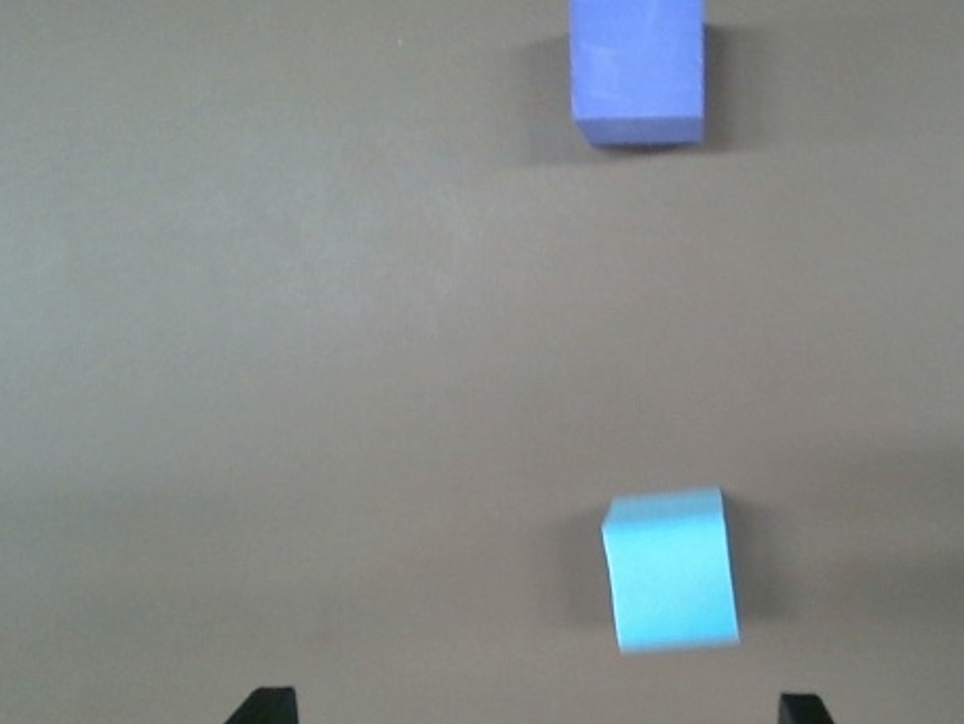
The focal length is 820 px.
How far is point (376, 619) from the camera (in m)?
0.48
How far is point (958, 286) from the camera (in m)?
0.42
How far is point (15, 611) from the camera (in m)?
0.50
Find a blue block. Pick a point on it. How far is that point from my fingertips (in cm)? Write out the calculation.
Where the fingertips would meet: at (546, 712), depth: about 16.4 cm
Blue block: at (640, 96), depth: about 36.9 cm
Ahead = object depth - fingertip depth = 36.9 - 16.4 = 20.5 cm
Right of the fingertips: about 2.9 cm
Down from the fingertips: about -20.4 cm
Distance = sqrt(ahead^2 + right^2 + down^2) = sqrt(20.5^2 + 2.9^2 + (-20.4)^2) = 29.1 cm
